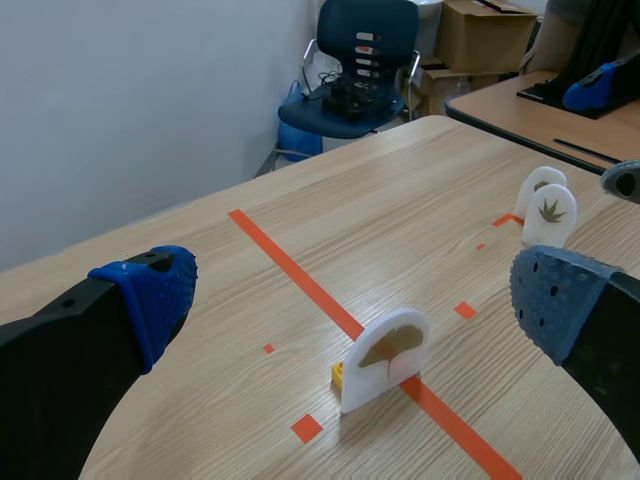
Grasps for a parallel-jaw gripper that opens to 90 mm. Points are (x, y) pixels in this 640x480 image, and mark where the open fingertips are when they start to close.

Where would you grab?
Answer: [[340, 334], [445, 340]]

